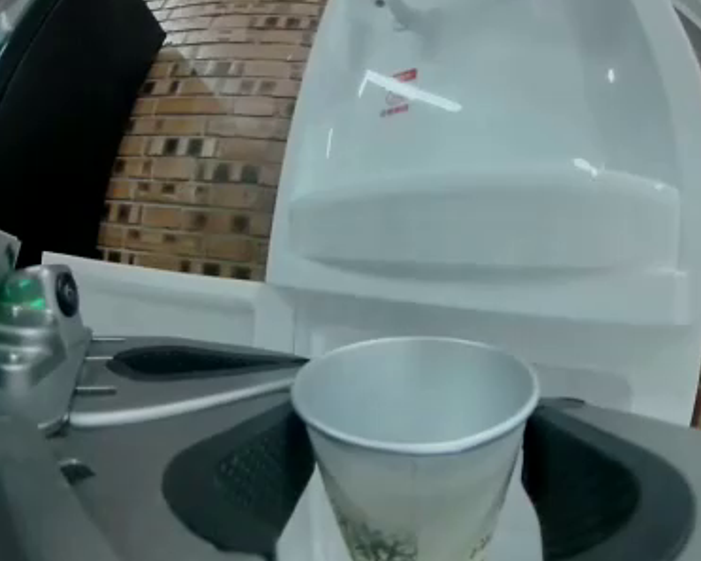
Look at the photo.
- the surface at x=278, y=157 depth (from camera): 64.8 centimeters
- measured distance the surface at x=497, y=212 to the surface at x=327, y=85: 21.7 centimeters
- the surface at x=518, y=57 vs the surface at x=654, y=255 depth delta: 6.8 centimeters
- the surface at x=497, y=212 or the surface at x=327, y=85 farther away: the surface at x=327, y=85
